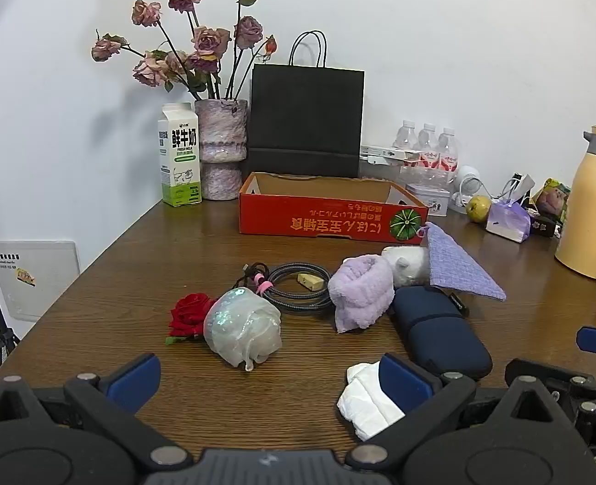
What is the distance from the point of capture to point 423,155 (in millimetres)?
834

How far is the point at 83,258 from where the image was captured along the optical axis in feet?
3.041

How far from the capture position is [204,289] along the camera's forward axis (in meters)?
0.393

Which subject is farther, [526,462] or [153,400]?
[153,400]

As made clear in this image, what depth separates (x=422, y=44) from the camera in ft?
2.542

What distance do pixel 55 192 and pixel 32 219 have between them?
0.475 feet

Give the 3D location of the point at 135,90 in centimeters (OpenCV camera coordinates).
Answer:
(-42.1, -41.5, 77.3)

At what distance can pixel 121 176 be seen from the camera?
2.793 ft

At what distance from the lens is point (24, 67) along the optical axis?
68.9cm

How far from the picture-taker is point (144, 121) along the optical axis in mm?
805

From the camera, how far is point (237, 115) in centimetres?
72.2

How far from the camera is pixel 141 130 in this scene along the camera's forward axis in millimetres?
813

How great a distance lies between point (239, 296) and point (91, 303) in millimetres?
204

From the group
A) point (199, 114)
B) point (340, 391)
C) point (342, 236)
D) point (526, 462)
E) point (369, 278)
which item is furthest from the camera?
point (199, 114)

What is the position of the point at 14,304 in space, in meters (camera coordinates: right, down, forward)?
(-1.071, 0.212, 0.954)

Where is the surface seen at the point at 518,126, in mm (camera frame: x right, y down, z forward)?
(689, -370, 861)

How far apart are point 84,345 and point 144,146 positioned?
27.33 inches

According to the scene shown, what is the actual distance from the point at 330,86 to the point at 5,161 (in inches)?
39.77

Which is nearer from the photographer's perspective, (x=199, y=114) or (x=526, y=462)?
(x=526, y=462)

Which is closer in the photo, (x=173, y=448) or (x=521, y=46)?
(x=173, y=448)

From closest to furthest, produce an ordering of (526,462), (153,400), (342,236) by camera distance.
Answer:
(526,462) → (153,400) → (342,236)

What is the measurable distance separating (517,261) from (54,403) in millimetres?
700

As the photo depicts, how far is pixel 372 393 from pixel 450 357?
0.268 ft
